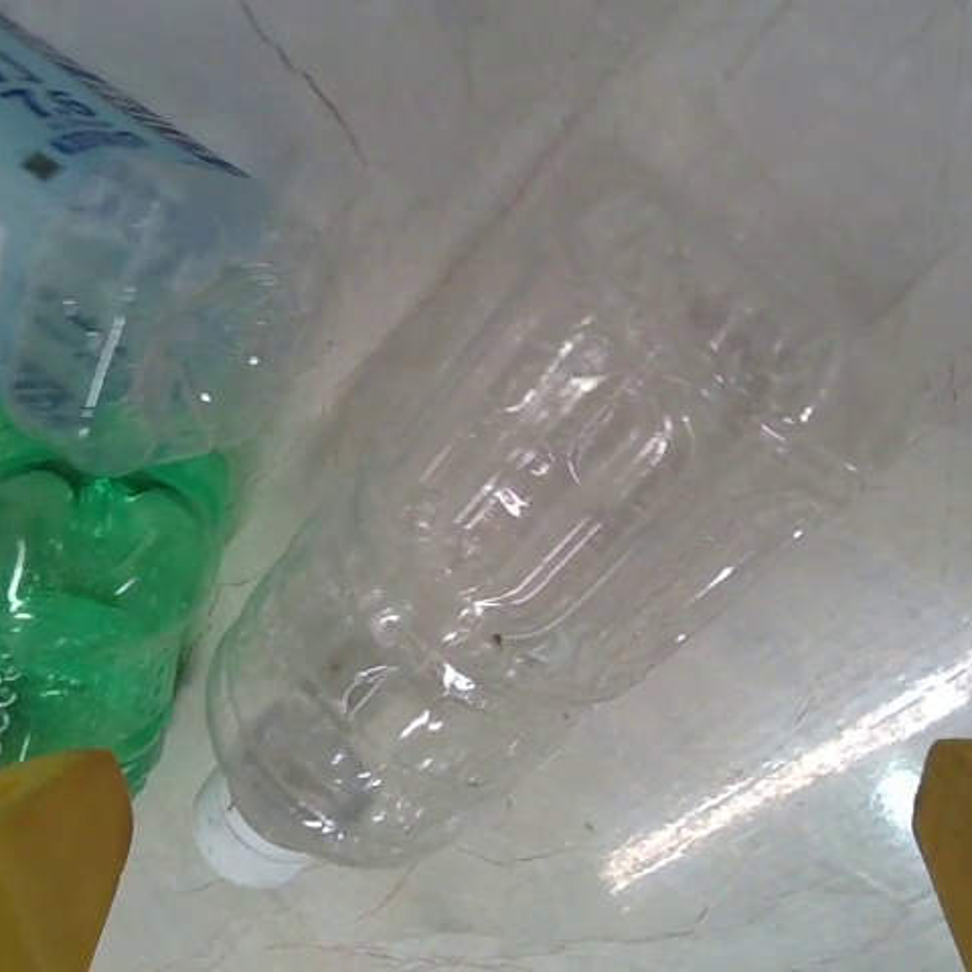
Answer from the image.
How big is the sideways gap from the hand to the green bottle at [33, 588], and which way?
Left by 9.4 centimetres

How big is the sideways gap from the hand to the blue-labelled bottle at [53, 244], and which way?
Left by 7.5 centimetres

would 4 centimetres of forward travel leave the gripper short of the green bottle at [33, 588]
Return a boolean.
True

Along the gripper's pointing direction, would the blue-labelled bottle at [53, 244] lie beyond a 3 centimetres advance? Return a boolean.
True

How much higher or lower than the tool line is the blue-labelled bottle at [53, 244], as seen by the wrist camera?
Up by 5.2 centimetres

